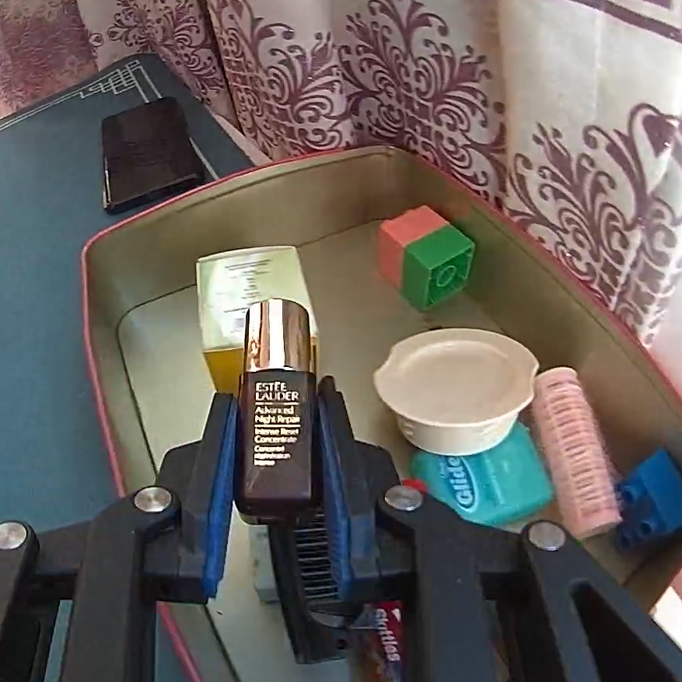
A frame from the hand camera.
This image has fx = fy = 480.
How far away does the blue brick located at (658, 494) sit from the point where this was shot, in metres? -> 0.12
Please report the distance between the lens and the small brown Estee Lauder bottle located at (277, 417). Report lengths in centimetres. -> 11
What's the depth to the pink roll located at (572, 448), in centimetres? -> 15
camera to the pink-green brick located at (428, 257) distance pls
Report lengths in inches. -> 9
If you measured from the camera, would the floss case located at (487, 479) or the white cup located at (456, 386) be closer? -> floss case
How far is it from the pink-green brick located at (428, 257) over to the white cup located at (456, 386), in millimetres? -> 65
